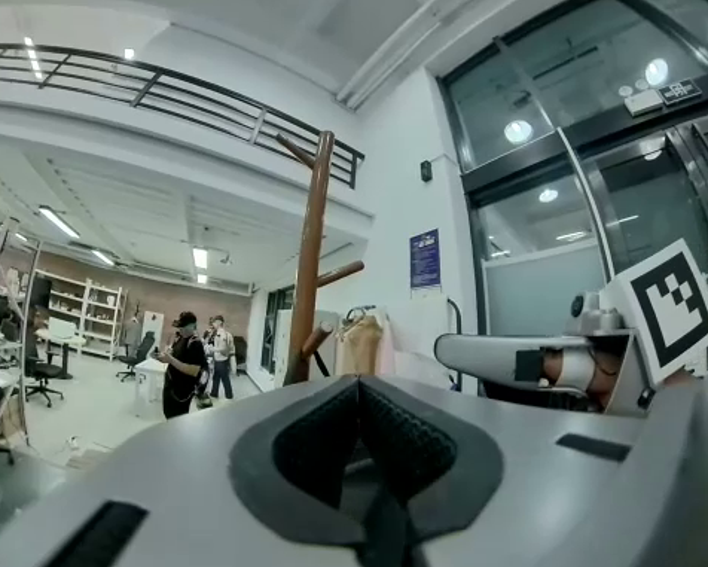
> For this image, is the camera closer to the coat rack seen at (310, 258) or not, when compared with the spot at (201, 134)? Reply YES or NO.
YES.
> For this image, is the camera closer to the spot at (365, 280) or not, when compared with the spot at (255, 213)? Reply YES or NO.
NO.
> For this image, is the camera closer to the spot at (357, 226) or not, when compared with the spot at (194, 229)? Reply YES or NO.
YES.
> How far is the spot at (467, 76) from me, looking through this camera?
1.87m.
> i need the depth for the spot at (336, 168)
2.55m.
